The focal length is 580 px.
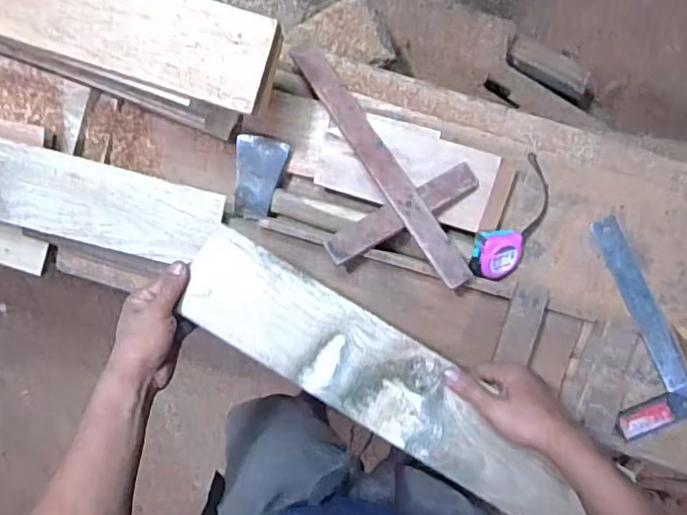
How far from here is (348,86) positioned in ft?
2.813

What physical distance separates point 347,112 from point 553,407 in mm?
443

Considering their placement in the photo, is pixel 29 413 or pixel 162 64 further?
pixel 29 413

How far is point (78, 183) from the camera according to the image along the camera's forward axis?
767mm

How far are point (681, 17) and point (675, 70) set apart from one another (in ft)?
0.473

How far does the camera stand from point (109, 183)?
76.7cm

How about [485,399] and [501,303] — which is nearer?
[485,399]

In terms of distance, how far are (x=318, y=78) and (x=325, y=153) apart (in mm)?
98

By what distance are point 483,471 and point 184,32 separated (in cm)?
58.5

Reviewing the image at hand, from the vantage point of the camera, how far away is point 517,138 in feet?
2.754

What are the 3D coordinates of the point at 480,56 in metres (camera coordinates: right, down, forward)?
(0.292, -0.428, 1.266)

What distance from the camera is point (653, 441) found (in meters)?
0.827

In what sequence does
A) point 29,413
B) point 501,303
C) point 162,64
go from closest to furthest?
point 162,64
point 501,303
point 29,413

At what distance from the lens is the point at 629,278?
0.815 metres

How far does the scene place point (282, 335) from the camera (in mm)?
621

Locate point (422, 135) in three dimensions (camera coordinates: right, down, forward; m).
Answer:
(0.107, -0.164, 0.796)

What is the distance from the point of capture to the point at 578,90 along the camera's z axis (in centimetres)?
137.3

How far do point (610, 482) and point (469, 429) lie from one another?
0.474 feet

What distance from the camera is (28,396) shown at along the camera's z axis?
1581mm

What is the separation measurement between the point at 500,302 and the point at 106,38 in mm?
568

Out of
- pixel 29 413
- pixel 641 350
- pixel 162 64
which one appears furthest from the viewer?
pixel 29 413

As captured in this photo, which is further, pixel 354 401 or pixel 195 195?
pixel 195 195

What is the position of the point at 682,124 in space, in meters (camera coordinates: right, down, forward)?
(0.869, -0.339, 1.499)
